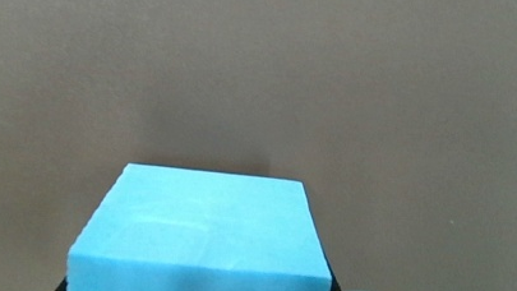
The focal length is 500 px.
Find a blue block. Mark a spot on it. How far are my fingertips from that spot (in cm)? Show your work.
Where the fingertips would meet: at (203, 262), depth ~ 16.4 cm
Blue block: at (198, 275), depth ~ 11.0 cm
Forward = object depth - fingertip depth = 11.0 - 16.4 = -5.4 cm
Right of the fingertips ~ 0.2 cm
Down from the fingertips ~ -1.7 cm
Distance = sqrt(forward**2 + right**2 + down**2) = sqrt((-5.4)**2 + 0.2**2 + (-1.7)**2) = 5.7 cm
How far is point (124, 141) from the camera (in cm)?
17.6
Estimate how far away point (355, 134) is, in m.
0.175
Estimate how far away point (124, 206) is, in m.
0.136
